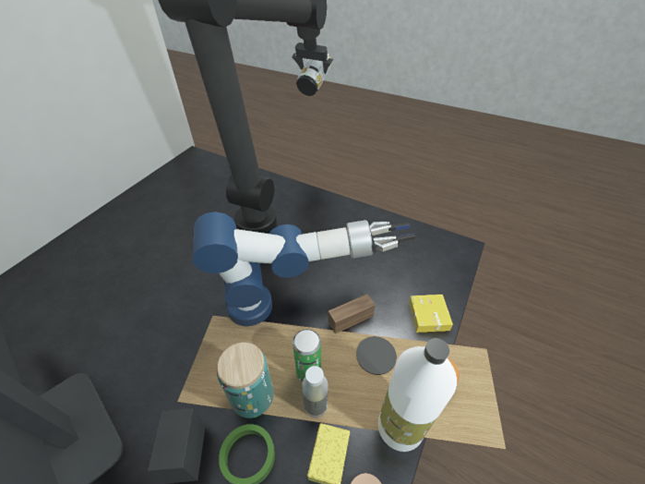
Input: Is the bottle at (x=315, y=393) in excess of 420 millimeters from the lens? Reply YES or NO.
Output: YES
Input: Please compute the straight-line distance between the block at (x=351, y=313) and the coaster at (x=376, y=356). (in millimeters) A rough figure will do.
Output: 106 millimeters
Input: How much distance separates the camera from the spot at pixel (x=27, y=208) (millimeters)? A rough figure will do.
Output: 954 millimeters
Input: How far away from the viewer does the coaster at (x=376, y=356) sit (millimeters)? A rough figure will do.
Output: 782 millimeters
